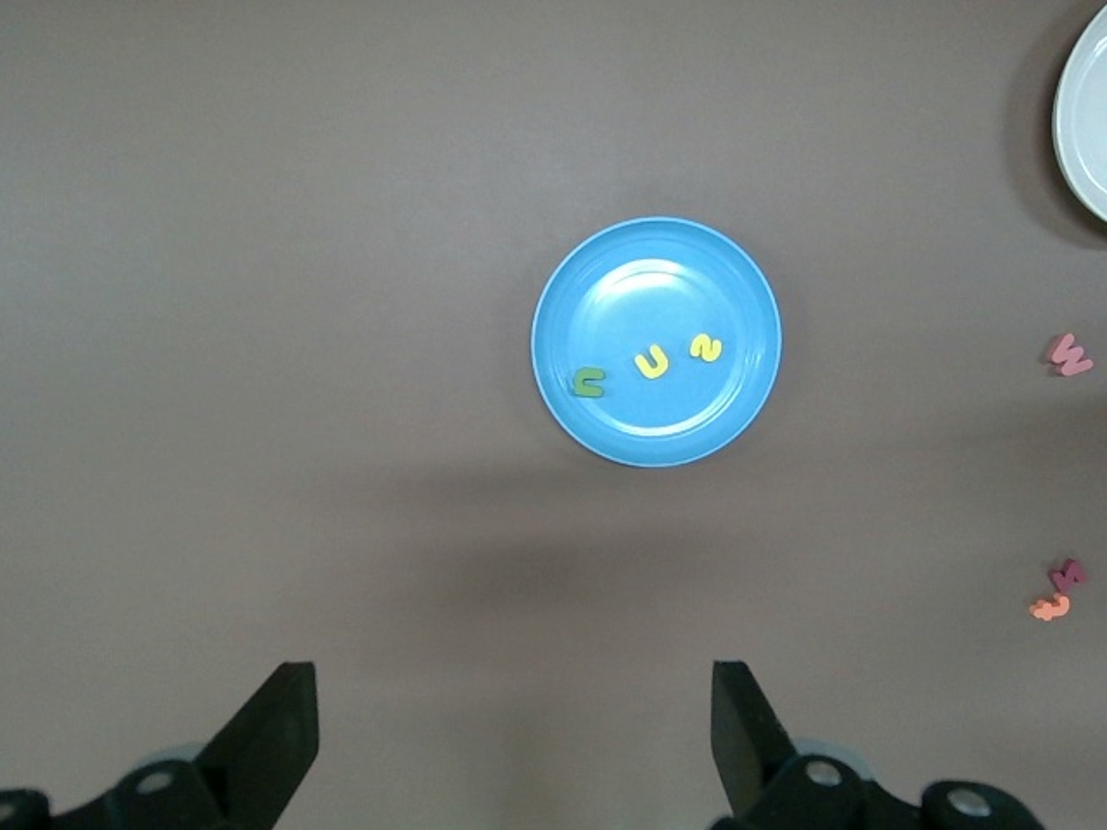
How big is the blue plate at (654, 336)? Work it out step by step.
True size ≈ 19.7 cm
Edge pixels: (531, 342), (780, 342)
Size in the image = 780 - 531 = 249 px
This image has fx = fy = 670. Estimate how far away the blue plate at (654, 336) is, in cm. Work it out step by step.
Distance = focal length · true size / size in the image = 670 · 19.7 / 249 = 53.0 cm
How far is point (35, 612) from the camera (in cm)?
59.4
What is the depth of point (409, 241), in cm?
53.8
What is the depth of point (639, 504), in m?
0.574
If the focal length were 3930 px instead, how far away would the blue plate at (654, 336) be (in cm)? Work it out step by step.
Distance = focal length · true size / size in the image = 3930 · 19.7 / 249 = 310.9 cm
